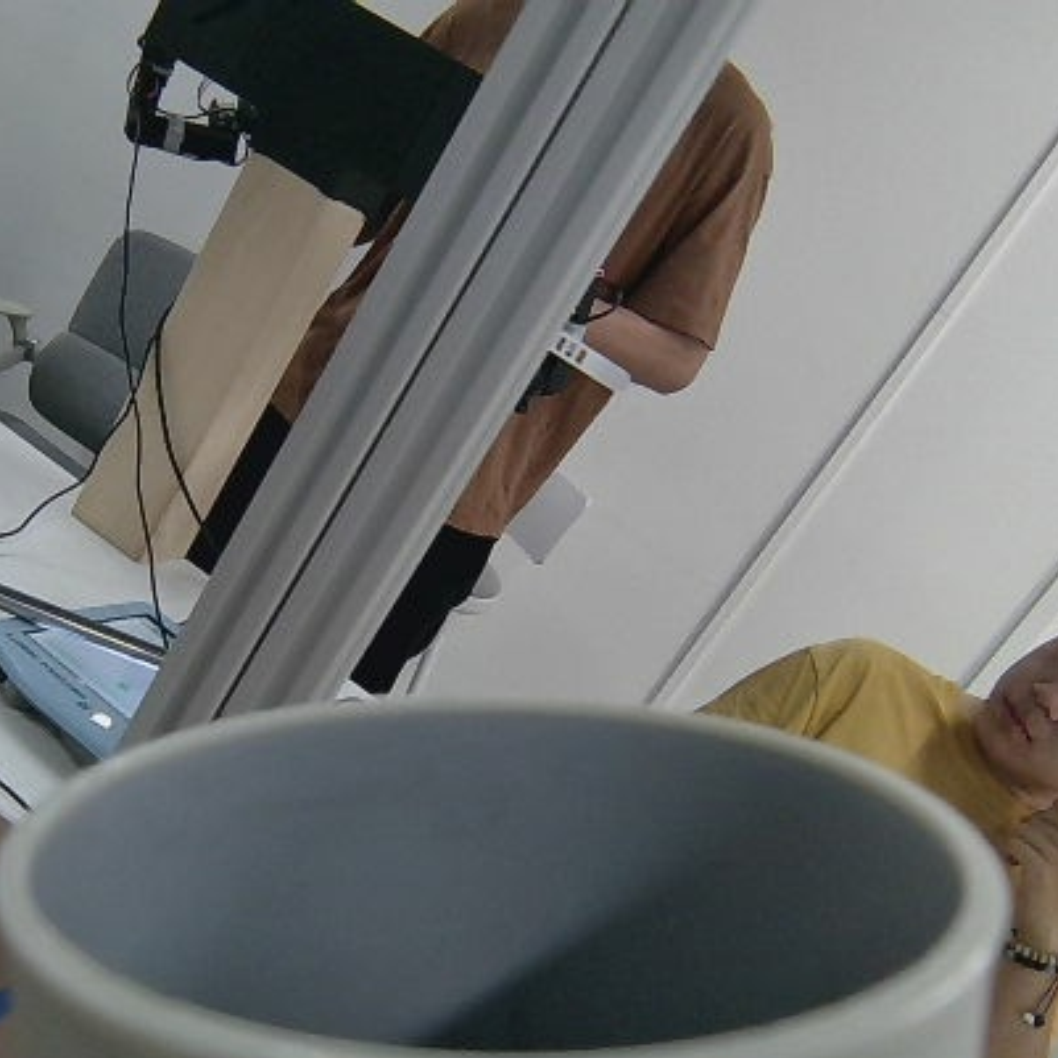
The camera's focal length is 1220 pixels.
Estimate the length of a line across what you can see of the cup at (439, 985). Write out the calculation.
Physical size ≈ 7.2 cm
Opposite edges: (14, 985), (988, 985)
Size in pixels = 988 − 14 = 974 px
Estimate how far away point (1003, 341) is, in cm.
206.8
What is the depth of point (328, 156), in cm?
109.2
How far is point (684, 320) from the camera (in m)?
1.55
